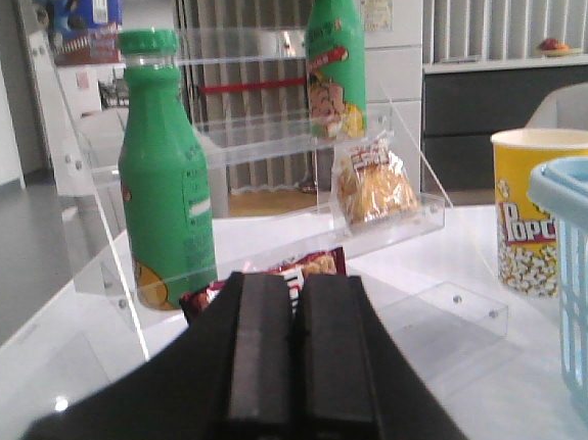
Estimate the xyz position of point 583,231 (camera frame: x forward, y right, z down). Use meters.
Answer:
(0.312, 0.178, 0.007)

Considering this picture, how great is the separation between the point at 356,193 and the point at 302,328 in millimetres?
415

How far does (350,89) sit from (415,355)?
0.28 meters

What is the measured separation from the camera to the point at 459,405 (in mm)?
421

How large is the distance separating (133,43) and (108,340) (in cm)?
34.3

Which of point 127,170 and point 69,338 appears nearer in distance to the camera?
point 127,170

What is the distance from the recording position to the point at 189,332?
0.09 metres

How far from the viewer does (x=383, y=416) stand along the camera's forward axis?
73mm

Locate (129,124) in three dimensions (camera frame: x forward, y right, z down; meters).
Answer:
(0.370, -0.122, -0.071)

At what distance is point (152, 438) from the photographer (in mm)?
62

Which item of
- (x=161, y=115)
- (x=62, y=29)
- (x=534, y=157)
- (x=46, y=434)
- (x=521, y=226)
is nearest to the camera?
(x=46, y=434)

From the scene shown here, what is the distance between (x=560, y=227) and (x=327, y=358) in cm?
34.4

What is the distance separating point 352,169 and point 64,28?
0.30m

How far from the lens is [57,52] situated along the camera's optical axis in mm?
446

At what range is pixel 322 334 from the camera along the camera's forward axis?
0.09 metres

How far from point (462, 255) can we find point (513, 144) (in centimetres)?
21.4

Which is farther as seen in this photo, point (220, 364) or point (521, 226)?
point (521, 226)

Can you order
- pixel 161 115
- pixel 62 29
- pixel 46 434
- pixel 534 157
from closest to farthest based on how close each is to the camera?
1. pixel 46 434
2. pixel 161 115
3. pixel 62 29
4. pixel 534 157

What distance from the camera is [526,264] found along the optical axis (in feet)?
1.92

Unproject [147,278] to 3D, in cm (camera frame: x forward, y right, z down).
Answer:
(38.5, -11.1, 4.4)

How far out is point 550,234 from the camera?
557 mm

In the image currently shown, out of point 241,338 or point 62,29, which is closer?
point 241,338

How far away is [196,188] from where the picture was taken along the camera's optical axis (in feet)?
1.24
